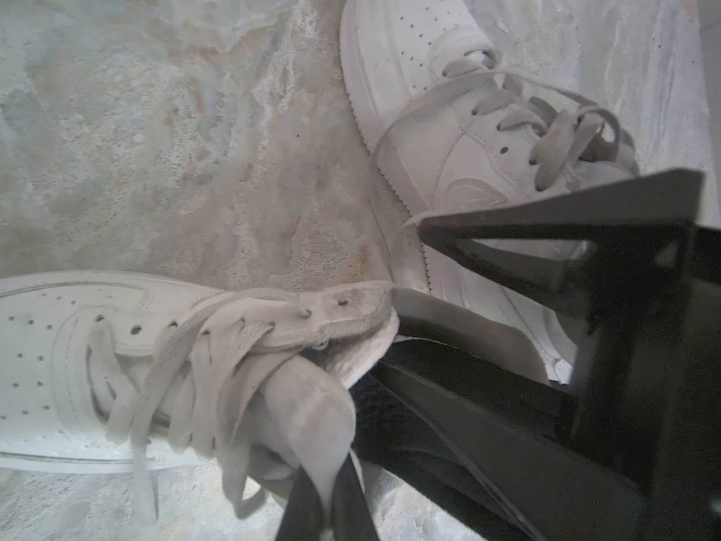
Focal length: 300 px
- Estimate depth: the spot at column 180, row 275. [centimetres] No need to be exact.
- 17 cm
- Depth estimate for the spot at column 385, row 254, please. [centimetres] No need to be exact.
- 23 cm
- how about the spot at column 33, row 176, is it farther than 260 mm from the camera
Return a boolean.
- false
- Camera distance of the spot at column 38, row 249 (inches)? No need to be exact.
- 5 in
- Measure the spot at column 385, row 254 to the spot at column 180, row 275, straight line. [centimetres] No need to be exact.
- 14 cm
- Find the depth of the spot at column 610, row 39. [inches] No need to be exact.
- 14 in
